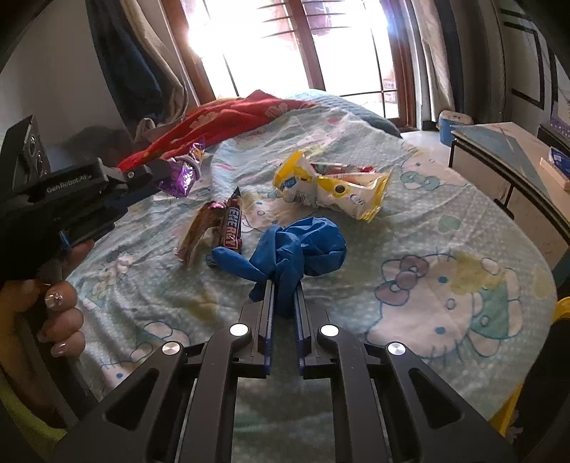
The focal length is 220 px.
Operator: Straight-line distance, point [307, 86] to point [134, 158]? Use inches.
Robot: 54.5
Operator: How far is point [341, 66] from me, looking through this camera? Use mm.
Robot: 1300
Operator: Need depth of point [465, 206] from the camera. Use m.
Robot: 0.157
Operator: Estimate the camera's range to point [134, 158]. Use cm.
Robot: 55.8
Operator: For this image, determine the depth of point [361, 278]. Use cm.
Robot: 14.5
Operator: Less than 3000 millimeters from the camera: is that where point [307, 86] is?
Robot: yes
